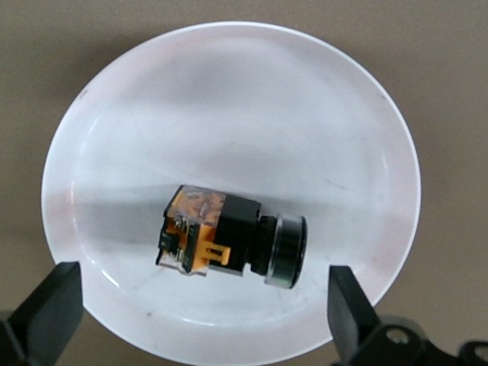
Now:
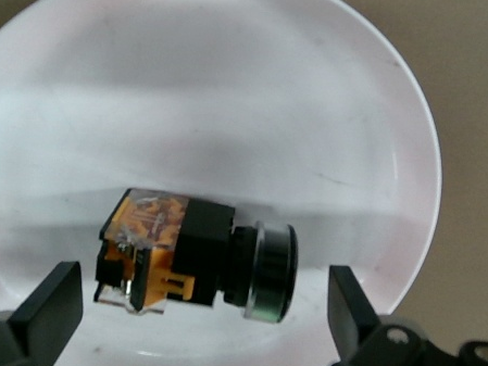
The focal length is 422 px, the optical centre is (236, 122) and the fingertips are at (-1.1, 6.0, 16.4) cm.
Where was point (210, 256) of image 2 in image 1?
[242, 233]
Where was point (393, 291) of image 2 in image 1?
[386, 276]
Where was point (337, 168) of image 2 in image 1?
[341, 176]
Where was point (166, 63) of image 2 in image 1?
[214, 93]
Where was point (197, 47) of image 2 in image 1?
[236, 81]
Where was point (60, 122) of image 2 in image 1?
[135, 133]
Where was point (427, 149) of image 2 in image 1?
[410, 165]
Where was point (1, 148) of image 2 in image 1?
[93, 151]
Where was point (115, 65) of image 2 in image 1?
[177, 93]
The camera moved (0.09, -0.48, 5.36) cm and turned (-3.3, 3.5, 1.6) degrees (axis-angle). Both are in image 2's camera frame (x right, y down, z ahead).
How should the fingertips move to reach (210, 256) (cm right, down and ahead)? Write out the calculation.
Match in image 1: (242, 233)
Lens distortion: small
Without the rotation = (242, 233) rotated by (3.3, -3.5, -1.6) degrees = (219, 208)
Shift in y = 208 − 256 = -48 px
Pixels from centre = 208 − 122 = 86 px
Depth = (focal length × move down − pixels from centre × move ahead) / shift = (422 × (-0.48) − 86 × 5.36) / (-48) = (-202.56 − 460.96) / (-48) = -663.52 / (-48) = 13.8 cm
Right of the camera = (x − centre x) × depth / focal length = (210 − 236) × 13.8 / 422 = -0.9 cm
Down from the camera = (y − centre y) × depth / focal length = (256 − 122) × 13.8 / 422 = 4.4 cm
From the fingertips = (right, down, depth) − fingertips = (-0.9, 4.4, 13.8) − (-1.1, 6.0, 16.4) = (0.2, -1.6, -2.6) cm
Would the fingertips close on that exact spot? no
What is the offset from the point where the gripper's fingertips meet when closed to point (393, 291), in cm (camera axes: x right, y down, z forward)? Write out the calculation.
Match in image 1: (386, 276)
Lens distortion: small
Without the rotation = (386, 276) rotated by (3.3, -3.5, -1.6) degrees = (359, 243)
Shift in y = 243 − 291 = -48 px
Pixels from centre = 243 − 122 = 121 px
Depth = (focal length × move down − pixels from centre × move ahead) / shift = (422 × (-0.48) − 121 × 5.36) / (-48) = (-202.56 − 648.56) / (-48) = -851.12 / (-48) = 17.7 cm
Right of the camera = (x − centre x) × depth / focal length = (393 − 236) × 17.7 / 422 = 6.6 cm
Down from the camera = (y − centre y) × depth / focal length = (291 − 122) × 17.7 / 422 = 7.1 cm
From the fingertips = (right, down, depth) − fingertips = (6.6, 7.1, 17.7) − (-1.1, 6.0, 16.4) = (7.7, 1.1, 1.3) cm
Would the fingertips close on that exact spot? no
